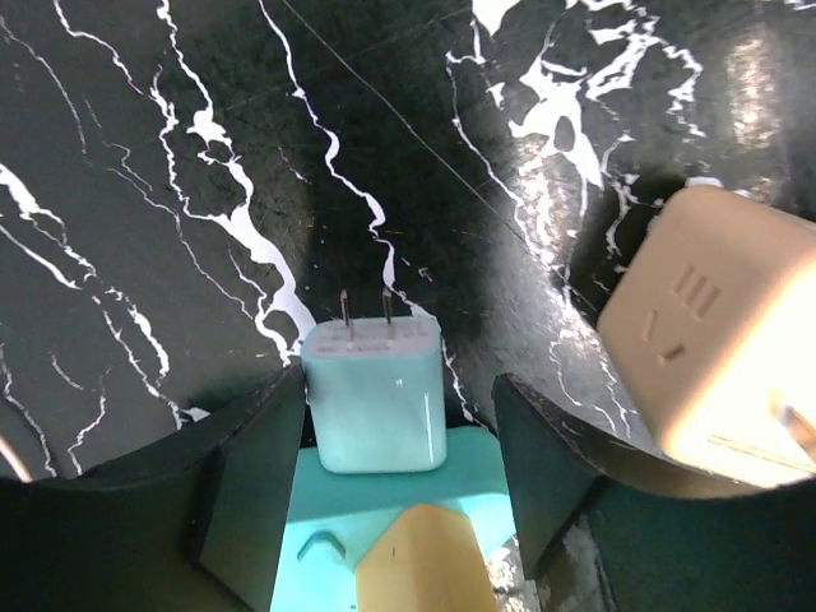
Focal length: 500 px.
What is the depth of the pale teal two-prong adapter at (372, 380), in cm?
15.7
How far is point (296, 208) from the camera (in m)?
0.15
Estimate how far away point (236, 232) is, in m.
0.16
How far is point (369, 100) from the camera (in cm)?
13.9
